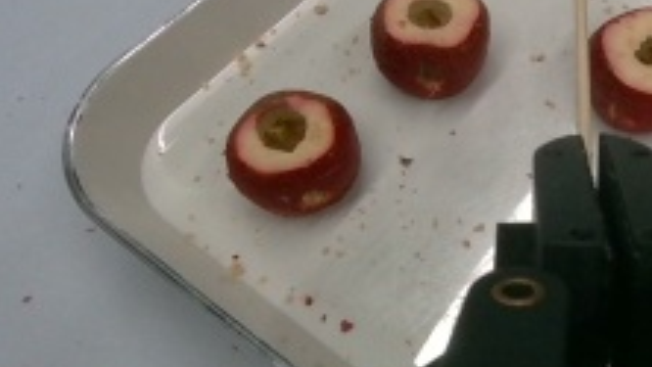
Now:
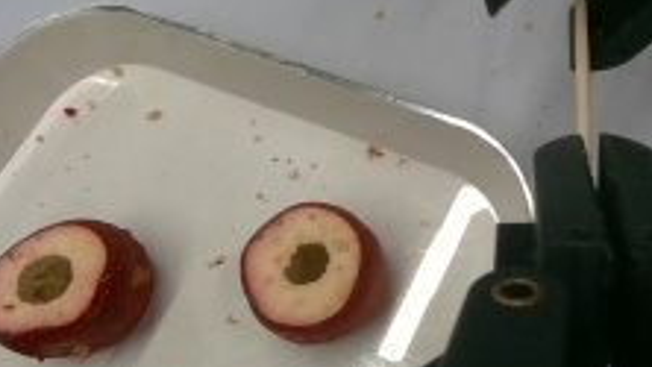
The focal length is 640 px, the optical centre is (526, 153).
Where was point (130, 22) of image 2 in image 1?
out of view
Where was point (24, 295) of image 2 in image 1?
[412, 19]
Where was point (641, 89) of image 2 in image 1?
out of view
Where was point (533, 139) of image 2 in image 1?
out of view
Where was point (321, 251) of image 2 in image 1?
out of view
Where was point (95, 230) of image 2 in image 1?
out of view
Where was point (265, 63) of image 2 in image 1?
out of view
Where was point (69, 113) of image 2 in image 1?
out of view
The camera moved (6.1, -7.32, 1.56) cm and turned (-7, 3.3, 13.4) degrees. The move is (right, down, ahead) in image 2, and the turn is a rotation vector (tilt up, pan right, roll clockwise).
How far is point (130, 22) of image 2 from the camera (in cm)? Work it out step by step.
In image 1: out of view, so can't triangulate
Depth ≈ 16.9 cm
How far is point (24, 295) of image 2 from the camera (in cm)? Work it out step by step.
In image 1: (412, 19)
Lens distortion: small
Corrected for the turn = (412, 19) rotated by (7, -3.3, -13.4) degrees = (331, -31)
Disparity in y = -31 - 295 = -326 px
Pixels from centre = -31 - 153 = -184 px
Depth = (focal length * move down - pixels from centre * move ahead) / disparity = (640 * (-7.32) - (-184) * 1.56) / (-326) = (-4684.8 - (-287.04)) / (-326) = -4397.76 / (-326) = 13.5 cm
